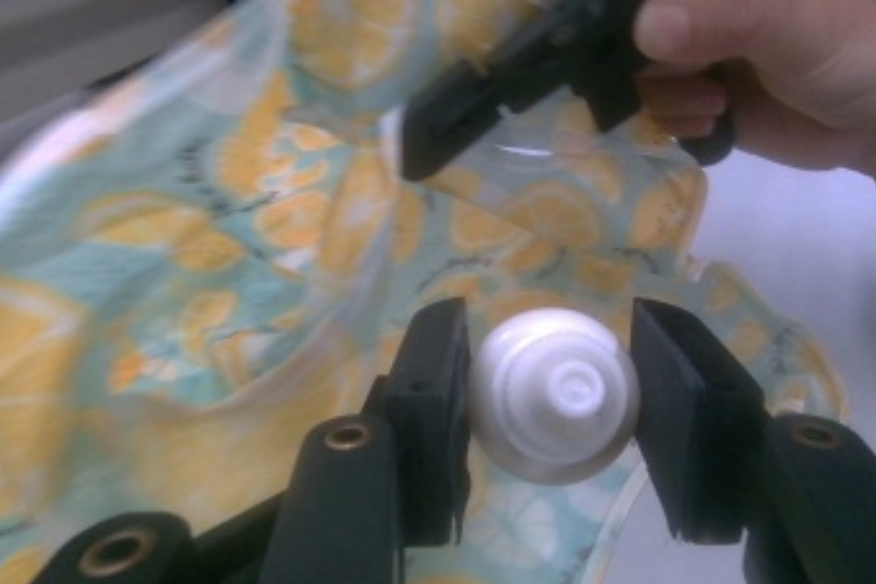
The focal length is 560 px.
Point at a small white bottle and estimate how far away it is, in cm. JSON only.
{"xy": [554, 388], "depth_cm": 8.7}
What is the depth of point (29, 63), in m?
1.250
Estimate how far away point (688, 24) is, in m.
0.161
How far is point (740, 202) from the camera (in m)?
0.404
